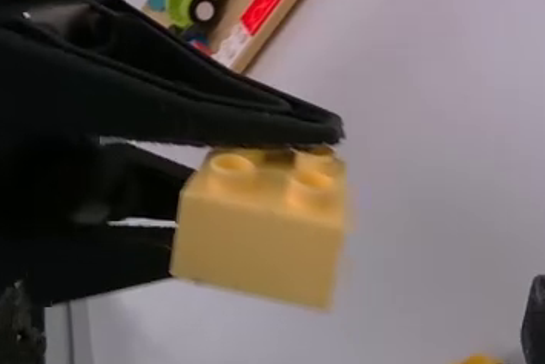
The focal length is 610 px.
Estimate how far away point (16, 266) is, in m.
0.130
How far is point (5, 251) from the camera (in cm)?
12.9
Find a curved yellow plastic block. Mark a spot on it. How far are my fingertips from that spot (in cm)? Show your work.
Where the fingertips would meet: pixel (279, 314), depth ~ 9.5 cm
Curved yellow plastic block: pixel (261, 215), depth ~ 11.6 cm
Ahead = object depth - fingertip depth = 11.6 - 9.5 = 2.1 cm
Right of the fingertips ~ -0.3 cm
Down from the fingertips ~ -1.1 cm
Straight-line distance = sqrt(ahead**2 + right**2 + down**2) = sqrt(2.1**2 + (-0.3)**2 + (-1.1)**2) = 2.4 cm
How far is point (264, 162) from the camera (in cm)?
13.4
